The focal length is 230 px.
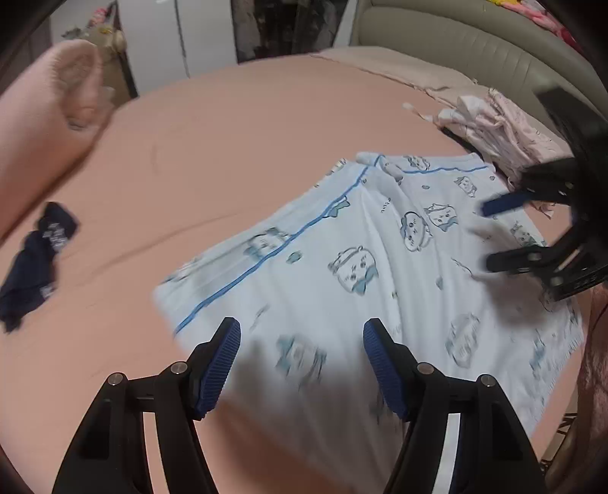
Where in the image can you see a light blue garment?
[342,243]

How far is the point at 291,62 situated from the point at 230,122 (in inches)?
26.63

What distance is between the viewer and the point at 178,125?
0.442 m

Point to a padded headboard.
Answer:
(474,41)

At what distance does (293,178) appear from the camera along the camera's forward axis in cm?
30.3

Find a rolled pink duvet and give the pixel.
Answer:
(49, 113)

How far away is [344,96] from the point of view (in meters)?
0.490

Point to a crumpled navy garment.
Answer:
(34, 258)

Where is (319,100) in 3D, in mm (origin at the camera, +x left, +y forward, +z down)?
(-41, 466, -363)

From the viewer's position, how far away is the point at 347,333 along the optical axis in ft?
0.600

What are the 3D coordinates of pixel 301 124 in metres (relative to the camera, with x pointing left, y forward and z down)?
(0.000, 0.393, -0.245)

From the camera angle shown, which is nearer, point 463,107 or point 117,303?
point 117,303

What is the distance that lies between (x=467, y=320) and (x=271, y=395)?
18.9 centimetres

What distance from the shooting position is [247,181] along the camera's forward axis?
0.992 feet

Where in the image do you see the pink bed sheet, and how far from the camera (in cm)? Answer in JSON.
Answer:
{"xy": [227, 133], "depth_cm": 38.8}

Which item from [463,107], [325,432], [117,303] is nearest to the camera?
[325,432]

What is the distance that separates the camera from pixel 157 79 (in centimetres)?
108.3

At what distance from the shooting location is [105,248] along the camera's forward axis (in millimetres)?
246

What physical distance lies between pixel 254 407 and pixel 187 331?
0.088 metres

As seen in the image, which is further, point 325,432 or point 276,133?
point 276,133

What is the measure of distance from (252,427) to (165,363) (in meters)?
0.096

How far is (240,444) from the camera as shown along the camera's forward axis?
0.134 m
